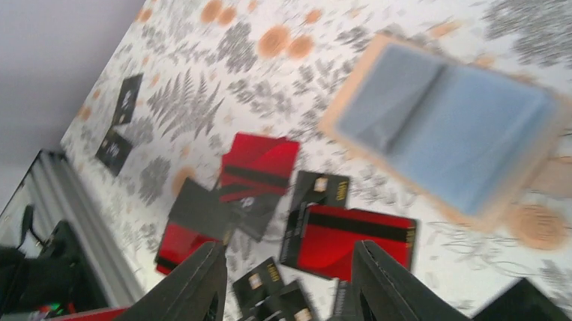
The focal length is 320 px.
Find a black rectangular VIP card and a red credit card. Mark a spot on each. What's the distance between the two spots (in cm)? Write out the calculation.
Black rectangular VIP card: pixel (259, 285), depth ≈ 28.4 cm
Red credit card: pixel (339, 227), depth ≈ 26.3 cm
Difference in the image plane ≈ 8.8 cm
Depth difference = 28.4 - 26.3 = 2.1 cm
Total distance = sqrt(difference in the image plane^2 + depth difference^2) = sqrt(8.8^2 + 2.1^2) = 9.0 cm
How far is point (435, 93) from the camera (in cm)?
25.6
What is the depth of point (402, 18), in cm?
29.3
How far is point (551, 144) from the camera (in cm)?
20.6
